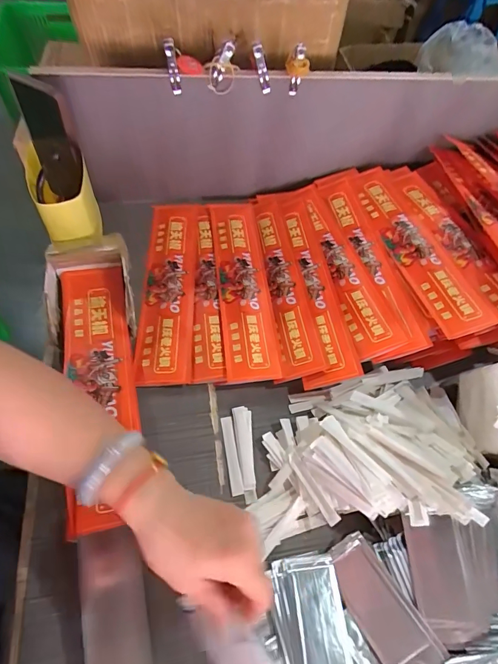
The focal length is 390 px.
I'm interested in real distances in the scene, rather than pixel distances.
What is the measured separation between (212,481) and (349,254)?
0.37 meters

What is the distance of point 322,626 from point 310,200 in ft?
1.88

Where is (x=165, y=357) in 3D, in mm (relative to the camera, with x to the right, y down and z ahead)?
(-109, 33, 505)

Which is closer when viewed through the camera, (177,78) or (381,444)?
(381,444)

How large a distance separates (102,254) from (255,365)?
26.4 centimetres

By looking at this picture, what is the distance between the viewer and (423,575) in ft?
1.19

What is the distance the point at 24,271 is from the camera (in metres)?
1.46

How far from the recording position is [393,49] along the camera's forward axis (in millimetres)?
829

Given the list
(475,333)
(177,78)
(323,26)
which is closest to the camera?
(475,333)

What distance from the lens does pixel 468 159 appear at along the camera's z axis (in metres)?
0.63

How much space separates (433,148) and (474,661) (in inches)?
27.07

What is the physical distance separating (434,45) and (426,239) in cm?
48.5

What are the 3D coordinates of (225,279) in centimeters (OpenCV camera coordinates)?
(-3.5, -7.8, 57.5)

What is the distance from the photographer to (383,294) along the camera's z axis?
0.53 meters

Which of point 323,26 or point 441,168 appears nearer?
point 323,26

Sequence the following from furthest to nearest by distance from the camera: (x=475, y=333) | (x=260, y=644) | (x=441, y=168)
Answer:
(x=441, y=168)
(x=475, y=333)
(x=260, y=644)

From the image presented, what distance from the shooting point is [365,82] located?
1.783 ft

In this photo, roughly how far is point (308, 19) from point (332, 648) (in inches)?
31.04

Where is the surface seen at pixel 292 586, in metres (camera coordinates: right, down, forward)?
(0.043, 0.251, 0.376)

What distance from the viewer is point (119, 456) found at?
312mm

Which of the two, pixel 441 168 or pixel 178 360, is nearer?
pixel 178 360

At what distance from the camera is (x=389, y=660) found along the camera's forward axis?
0.34m

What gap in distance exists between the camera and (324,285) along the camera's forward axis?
0.55 m
